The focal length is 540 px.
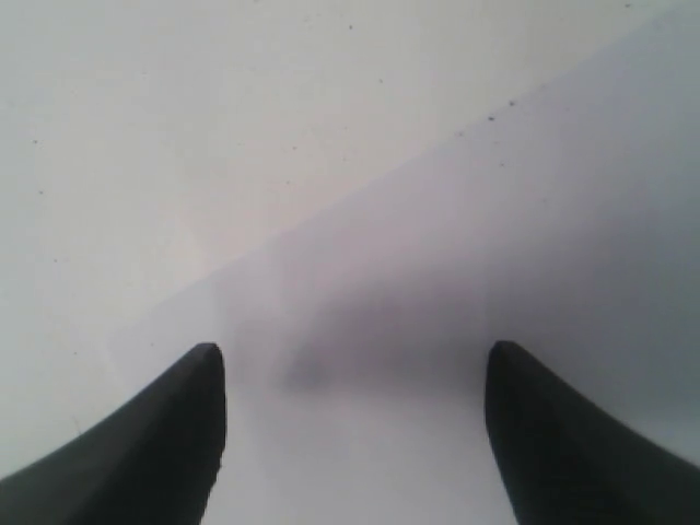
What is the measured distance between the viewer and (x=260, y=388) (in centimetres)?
13.3

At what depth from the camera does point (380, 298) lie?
0.420 feet

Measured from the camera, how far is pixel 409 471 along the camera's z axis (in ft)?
0.418

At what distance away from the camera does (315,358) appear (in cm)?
13.1

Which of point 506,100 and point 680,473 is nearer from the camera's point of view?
point 680,473

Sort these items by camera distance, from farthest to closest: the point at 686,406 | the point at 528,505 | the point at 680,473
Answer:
the point at 686,406
the point at 528,505
the point at 680,473

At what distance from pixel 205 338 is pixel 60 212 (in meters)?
0.050

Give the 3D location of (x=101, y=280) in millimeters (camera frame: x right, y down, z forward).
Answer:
(-63, 11, 139)

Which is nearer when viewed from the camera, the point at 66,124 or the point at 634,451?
the point at 634,451

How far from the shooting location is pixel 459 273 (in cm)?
12.6

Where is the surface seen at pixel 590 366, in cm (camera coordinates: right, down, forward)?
(5.4, 2.9, 12.2)

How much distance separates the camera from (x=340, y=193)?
13.0cm

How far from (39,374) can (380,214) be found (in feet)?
0.320

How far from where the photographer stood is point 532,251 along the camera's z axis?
12.4 cm

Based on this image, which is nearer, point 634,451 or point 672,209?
point 634,451

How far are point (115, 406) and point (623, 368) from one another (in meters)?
0.121

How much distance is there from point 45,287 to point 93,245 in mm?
17

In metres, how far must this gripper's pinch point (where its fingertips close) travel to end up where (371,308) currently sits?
0.018

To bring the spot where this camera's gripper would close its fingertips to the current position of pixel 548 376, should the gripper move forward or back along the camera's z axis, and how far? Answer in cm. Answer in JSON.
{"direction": "back", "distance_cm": 2.0}

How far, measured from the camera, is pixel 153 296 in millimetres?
136

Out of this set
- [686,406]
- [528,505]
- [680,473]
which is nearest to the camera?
[680,473]

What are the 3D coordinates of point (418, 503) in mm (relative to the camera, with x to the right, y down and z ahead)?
(17, 63, 129)

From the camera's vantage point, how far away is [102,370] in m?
0.139

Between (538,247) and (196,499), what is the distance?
8.9 centimetres

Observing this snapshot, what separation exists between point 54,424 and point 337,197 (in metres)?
0.095

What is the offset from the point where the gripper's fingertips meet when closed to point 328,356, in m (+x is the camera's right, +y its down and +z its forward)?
(-0.006, -0.003, 0.011)

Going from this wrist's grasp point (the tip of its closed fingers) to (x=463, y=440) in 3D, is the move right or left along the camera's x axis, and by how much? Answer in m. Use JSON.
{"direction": "right", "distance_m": 0.025}
